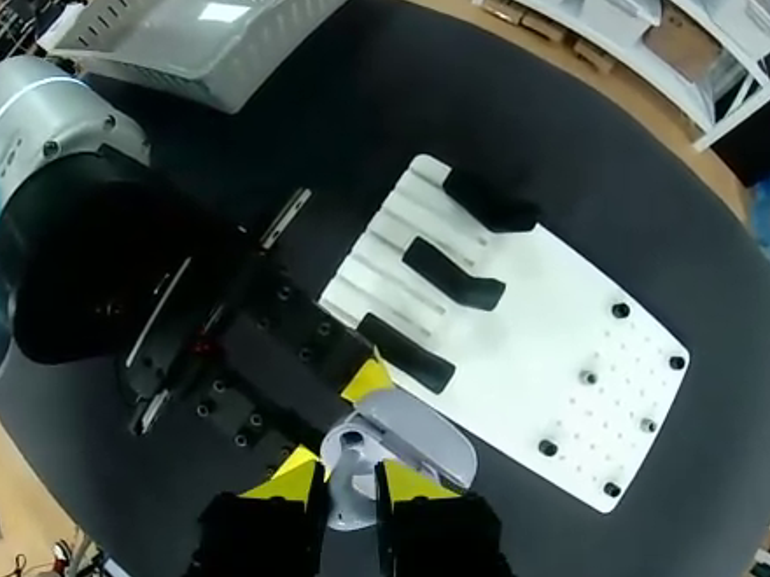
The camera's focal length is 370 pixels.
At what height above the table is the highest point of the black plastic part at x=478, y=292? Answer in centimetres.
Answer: 4.4
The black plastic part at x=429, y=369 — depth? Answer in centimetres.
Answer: 22.1
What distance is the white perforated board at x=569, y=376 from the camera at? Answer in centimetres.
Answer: 24.3
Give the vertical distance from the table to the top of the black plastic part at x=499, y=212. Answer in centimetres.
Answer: 4.3
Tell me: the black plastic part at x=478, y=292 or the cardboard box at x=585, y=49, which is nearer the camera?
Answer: black plastic part
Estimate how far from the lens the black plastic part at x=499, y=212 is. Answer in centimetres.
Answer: 22.8
